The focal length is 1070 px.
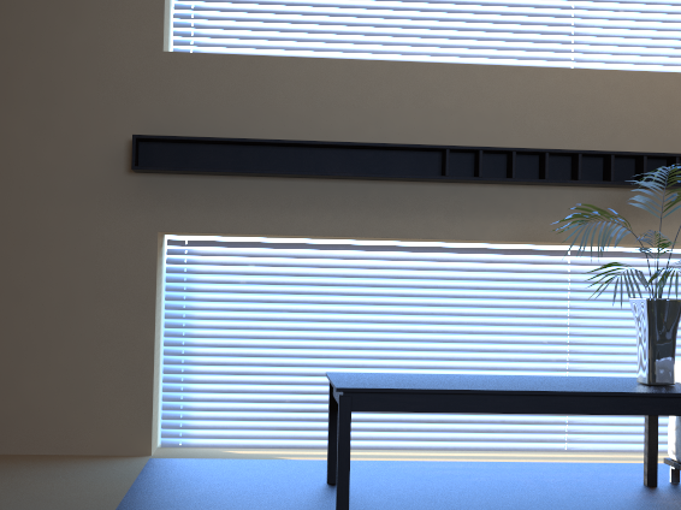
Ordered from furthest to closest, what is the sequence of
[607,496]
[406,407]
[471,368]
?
[471,368] > [607,496] > [406,407]

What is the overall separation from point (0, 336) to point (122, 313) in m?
0.75

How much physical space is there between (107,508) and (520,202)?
326 cm

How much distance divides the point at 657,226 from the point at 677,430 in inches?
60.2

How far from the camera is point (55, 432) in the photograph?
261 inches

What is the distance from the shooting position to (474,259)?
283 inches

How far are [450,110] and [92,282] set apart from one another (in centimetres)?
252

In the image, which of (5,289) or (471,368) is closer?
(5,289)

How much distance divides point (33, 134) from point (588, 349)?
12.8 ft

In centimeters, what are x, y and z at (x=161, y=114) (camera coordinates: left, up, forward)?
(112, 88, 672)

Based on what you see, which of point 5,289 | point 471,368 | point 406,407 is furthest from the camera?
point 471,368

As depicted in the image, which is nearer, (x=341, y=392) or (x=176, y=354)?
(x=341, y=392)

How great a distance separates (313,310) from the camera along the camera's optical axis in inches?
280

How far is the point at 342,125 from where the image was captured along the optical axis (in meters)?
6.80

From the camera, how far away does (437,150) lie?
6.76 meters

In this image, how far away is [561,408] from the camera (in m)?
5.17

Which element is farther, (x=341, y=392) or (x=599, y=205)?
(x=599, y=205)

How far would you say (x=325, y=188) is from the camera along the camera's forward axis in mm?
6779

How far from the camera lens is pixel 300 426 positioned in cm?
708

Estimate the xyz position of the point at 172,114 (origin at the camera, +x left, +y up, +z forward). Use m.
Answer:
(1.06, 0.88, 6.73)

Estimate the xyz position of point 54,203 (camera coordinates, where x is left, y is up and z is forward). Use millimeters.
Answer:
(1778, 318, 6662)

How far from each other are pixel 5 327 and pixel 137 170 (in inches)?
50.4

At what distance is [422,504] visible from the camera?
5.34m
